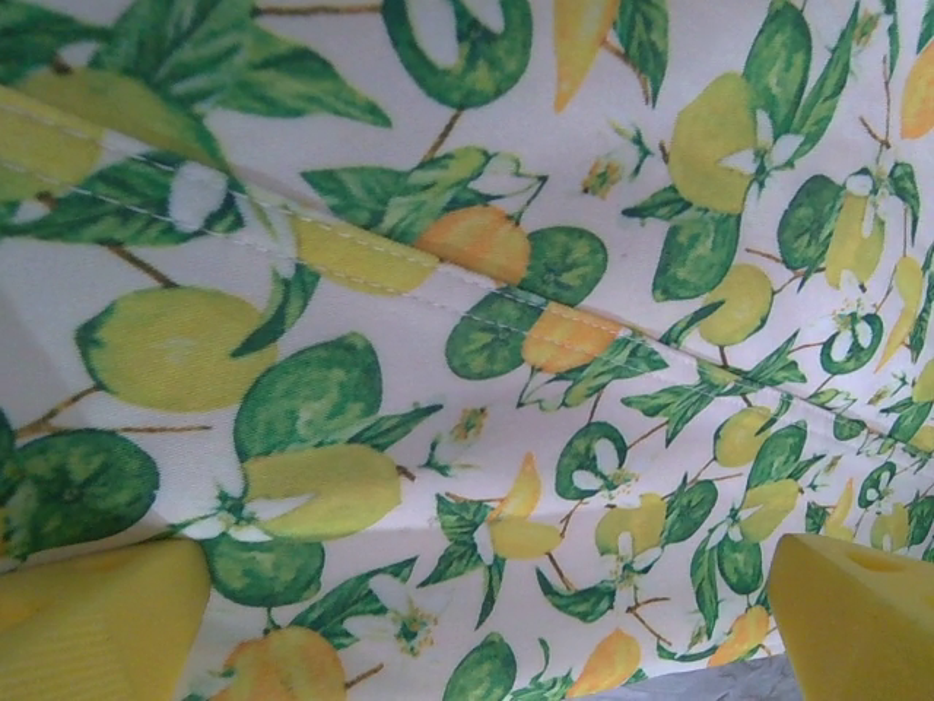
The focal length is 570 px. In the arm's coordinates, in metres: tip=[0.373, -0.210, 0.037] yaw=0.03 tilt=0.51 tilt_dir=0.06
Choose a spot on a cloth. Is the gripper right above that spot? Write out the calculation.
Cloth: pixel (485, 317)
Spot straight below the gripper: (440, 510)
Gap right in the picture ≈ 0.009 m
Gap up in the picture ≈ 0.037 m
Picture right, in the arm's axes = (cos(yaw), sin(yaw)) = (cos(0.03), sin(0.03)) = (1.000, 0.030)
Picture up, in the arm's axes = (-sin(yaw), cos(yaw)) = (-0.030, 1.000)
Move = gap right · picture right + gap up · picture up = 0.009 · (1.000, 0.030) + 0.037 · (-0.030, 1.000) = (0.008, 0.037) m
Target = tip + move = (0.373, -0.210) + (0.008, 0.037) = (0.381, -0.173) m
Length of the move = √(0.008² + 0.037²) = 0.038 m
Lined up (within 0.02 m)? 0.038 ≥ 0.02, so no
